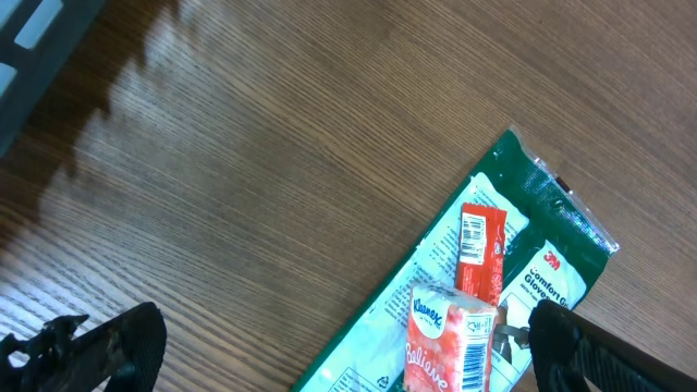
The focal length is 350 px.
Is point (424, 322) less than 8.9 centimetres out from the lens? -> no
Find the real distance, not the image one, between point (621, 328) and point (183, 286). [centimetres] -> 33.8 centimetres
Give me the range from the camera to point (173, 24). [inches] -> 8.4 inches
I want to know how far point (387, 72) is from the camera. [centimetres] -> 24.2 centimetres
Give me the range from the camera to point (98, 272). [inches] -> 8.2 inches
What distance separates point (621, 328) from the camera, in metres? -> 0.288 metres
